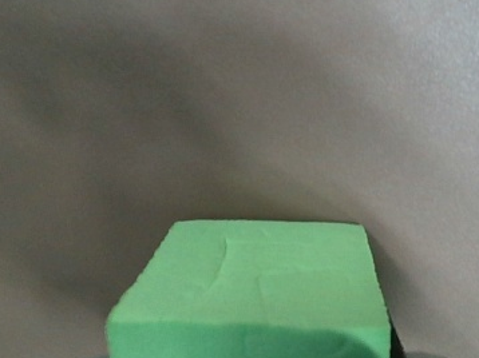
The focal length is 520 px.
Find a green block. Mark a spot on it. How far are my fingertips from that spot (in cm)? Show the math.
Where the fingertips would meet: at (268, 321), depth ≈ 16.4 cm
Green block: at (248, 337), depth ≈ 10.5 cm
Ahead = object depth - fingertip depth = 10.5 - 16.4 = -5.9 cm
Right of the fingertips ≈ 0.0 cm
Down from the fingertips ≈ -1.8 cm
Distance = √(ahead² + right² + down²) = √((-5.9)² + 0.0² + (-1.8)²) = 6.2 cm
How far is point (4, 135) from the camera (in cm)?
16.6
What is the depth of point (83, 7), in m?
0.156
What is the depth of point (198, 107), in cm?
15.9
